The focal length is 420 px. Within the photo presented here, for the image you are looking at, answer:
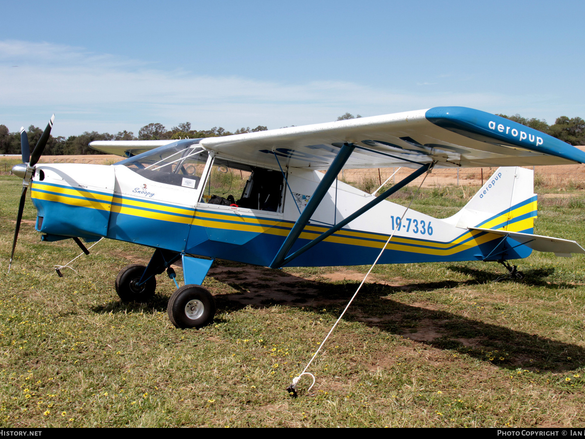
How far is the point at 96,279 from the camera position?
25.7ft

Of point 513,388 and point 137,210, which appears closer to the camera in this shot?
point 513,388

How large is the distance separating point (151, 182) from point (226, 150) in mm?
1153

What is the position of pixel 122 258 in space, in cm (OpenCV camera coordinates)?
(-394, 90, 995)

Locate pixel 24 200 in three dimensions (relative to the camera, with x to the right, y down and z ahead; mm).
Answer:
(-3529, -246, 5689)

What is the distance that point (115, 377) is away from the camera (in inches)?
164

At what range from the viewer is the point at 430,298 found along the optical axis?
7.52 metres

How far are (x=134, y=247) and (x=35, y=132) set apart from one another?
60.4 meters

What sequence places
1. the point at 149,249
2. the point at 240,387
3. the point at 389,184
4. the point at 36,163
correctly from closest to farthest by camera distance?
the point at 240,387 < the point at 36,163 < the point at 149,249 < the point at 389,184

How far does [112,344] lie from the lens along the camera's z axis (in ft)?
16.3

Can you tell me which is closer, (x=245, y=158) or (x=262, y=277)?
(x=245, y=158)

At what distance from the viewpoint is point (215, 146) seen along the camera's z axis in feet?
20.3

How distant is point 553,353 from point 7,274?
28.2ft

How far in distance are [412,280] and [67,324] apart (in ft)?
21.2

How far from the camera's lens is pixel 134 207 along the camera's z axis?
578 cm

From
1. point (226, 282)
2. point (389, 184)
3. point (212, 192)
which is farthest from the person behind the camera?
point (389, 184)

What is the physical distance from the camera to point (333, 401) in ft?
12.6

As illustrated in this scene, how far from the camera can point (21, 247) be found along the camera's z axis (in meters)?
10.1

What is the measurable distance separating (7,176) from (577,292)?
1698 inches

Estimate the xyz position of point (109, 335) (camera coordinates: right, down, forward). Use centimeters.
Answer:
(-221, 140, 519)

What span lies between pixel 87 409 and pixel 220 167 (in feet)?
13.0

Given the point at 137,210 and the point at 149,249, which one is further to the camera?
the point at 149,249

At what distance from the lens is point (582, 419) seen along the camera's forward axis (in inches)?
143
